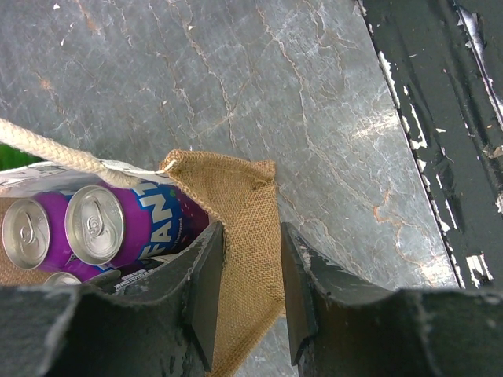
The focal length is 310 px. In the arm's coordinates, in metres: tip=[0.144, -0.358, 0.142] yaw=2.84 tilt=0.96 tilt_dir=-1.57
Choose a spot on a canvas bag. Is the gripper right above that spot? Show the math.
Canvas bag: pixel (234, 188)
Going straight down, the gripper lands at: (309, 211)
Gap right in the picture ≈ -0.040 m
Gap up in the picture ≈ 0.020 m
Picture right, in the arm's axes = (cos(yaw), sin(yaw)) = (cos(2.84), sin(2.84)) = (-0.955, 0.297)
Picture up, in the arm's axes = (-sin(yaw), cos(yaw)) = (-0.297, -0.955)
Move = gap right × picture right + gap up × picture up = -0.040 × (-0.955, 0.297) + 0.020 × (-0.297, -0.955) = (0.032, -0.031) m
Goal = tip + move = (0.144, -0.358) + (0.032, -0.031) = (0.176, -0.389) m
Length of the move = √(0.032² + (-0.031)²) = 0.045 m
Lined up (within 0.02 m)? 0.045 ≥ 0.02, so no
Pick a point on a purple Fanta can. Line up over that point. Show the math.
Purple Fanta can: pixel (34, 237)
Going straight down, the gripper lands at: (309, 211)
Gap right in the picture ≈ -0.182 m
Gap up in the picture ≈ -0.016 m
Picture right, in the arm's axes = (cos(yaw), sin(yaw)) = (cos(2.84), sin(2.84)) = (-0.955, 0.297)
Picture up, in the arm's axes = (-sin(yaw), cos(yaw)) = (-0.297, -0.955)
Move = gap right × picture right + gap up × picture up = -0.182 × (-0.955, 0.297) + (-0.016) × (-0.297, -0.955) = (0.179, -0.039) m
Goal = tip + move = (0.144, -0.358) + (0.179, -0.039) = (0.323, -0.397) m
Length of the move = √(0.179² + (-0.039)²) = 0.183 m
Lined up to begin with (within 0.02 m)? 0.183 ≥ 0.02, so no
